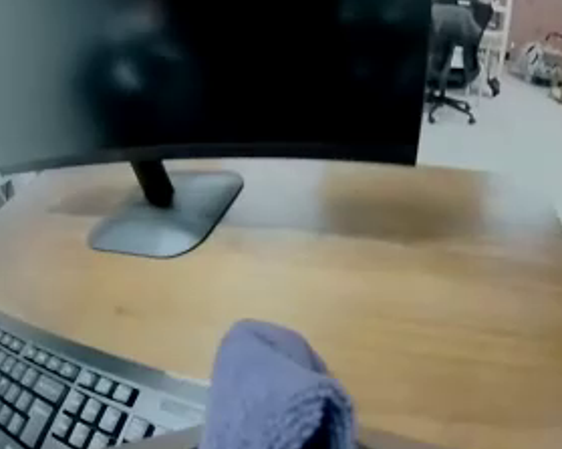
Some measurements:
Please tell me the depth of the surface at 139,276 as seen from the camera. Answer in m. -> 0.301 metres.
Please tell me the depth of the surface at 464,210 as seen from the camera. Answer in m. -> 0.319 metres.
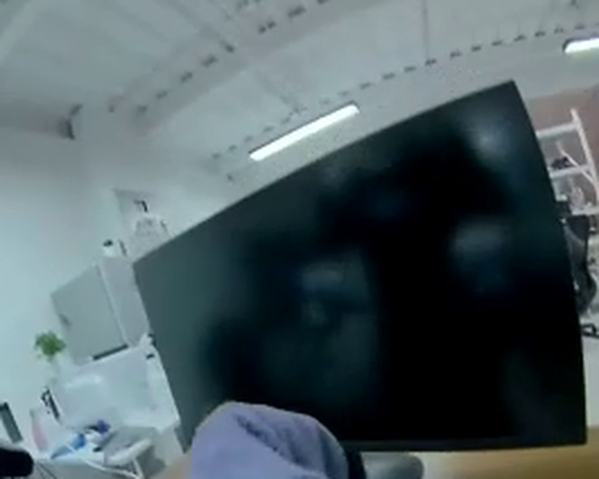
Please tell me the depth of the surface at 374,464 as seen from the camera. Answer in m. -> 0.462 metres.
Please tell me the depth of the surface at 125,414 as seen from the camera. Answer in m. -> 0.959 metres.
